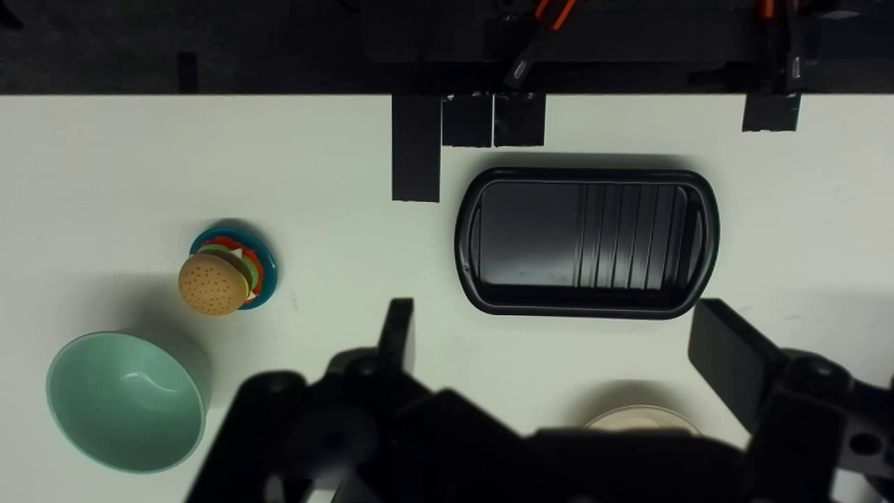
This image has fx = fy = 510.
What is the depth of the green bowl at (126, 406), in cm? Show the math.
True size: about 14.7 cm
Edges: (117, 470), (135, 335)
Size in the image = sqrt((135 - 117)^2 + (470 - 335)^2) = 136 px
Distance from the camera = focal length * true size / size in the image = 510 * 14.7 / 136 = 55.1 cm
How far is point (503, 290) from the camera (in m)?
0.550
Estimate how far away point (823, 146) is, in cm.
49.7
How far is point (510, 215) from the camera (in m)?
0.531
